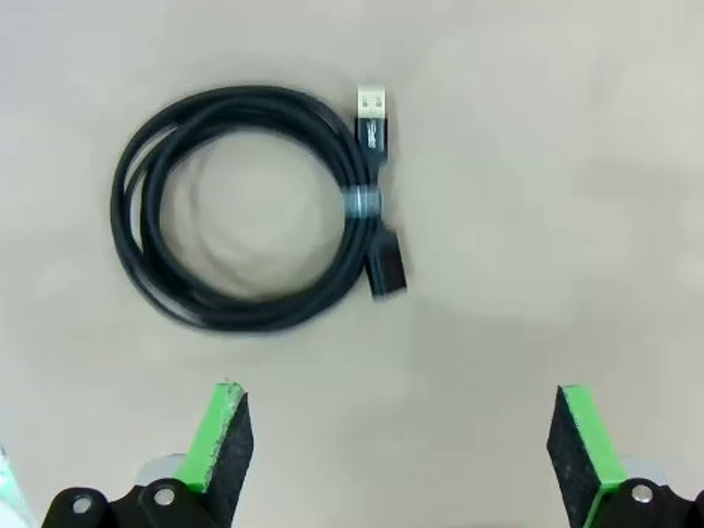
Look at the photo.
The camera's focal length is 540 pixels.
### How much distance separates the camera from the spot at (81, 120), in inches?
Looks like 9.8 in.

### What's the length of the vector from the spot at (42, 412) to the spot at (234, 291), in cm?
About 16.4 cm, straight-line.

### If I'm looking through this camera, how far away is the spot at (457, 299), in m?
0.264 m.

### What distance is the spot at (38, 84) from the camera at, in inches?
Somewhere near 9.6 in.

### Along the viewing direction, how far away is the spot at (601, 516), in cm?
Approximately 8.3 cm.

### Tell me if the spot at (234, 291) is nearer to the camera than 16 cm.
Nope

